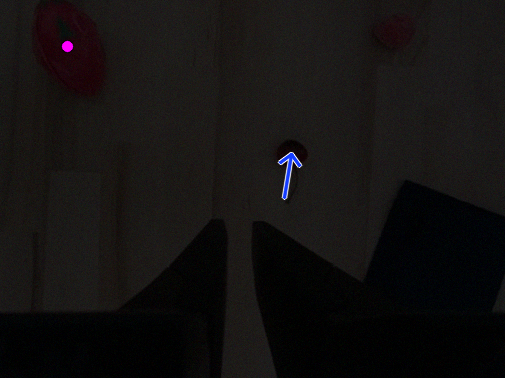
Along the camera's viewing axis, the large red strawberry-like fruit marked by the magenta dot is 255 mm out.
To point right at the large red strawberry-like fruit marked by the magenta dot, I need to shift 107 mm to the left and 54 mm up.
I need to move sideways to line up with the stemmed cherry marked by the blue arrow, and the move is 59 mm to the right.
